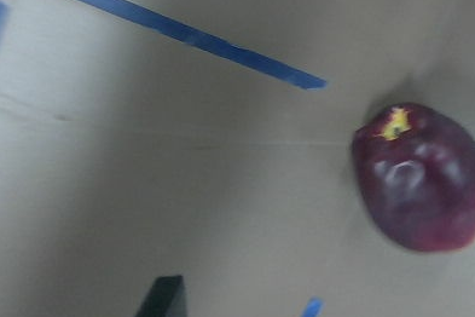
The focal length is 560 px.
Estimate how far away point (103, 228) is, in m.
0.344
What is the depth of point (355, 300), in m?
0.383
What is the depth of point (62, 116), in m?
0.324
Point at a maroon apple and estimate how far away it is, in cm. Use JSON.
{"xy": [423, 176], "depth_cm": 32.0}
